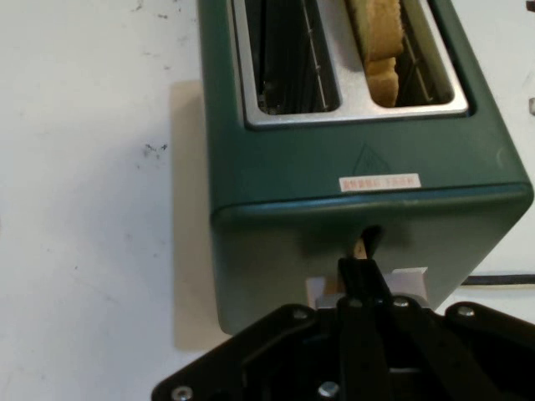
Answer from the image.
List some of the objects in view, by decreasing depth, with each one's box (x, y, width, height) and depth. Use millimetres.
1. bread slice: [365, 58, 34, 50]; 220 mm
2. bread slice: [348, 0, 55, 62]; 208 mm
3. green toaster: [198, 0, 335, 333]; 193 mm

